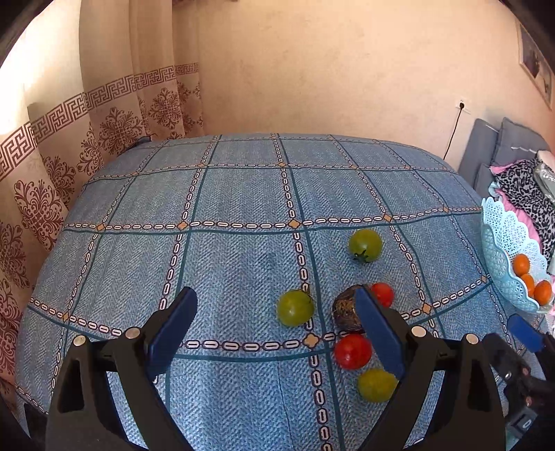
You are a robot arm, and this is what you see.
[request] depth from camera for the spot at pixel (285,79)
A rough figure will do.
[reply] 0.82 meters
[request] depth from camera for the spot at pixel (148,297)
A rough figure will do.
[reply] 0.16 meters
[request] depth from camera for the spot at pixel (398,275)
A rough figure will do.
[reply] 0.19 meters
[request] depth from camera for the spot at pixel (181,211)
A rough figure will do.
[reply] 0.24 meters
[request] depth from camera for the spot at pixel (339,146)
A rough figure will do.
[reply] 0.40 meters
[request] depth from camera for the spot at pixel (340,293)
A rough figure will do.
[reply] 0.17 meters
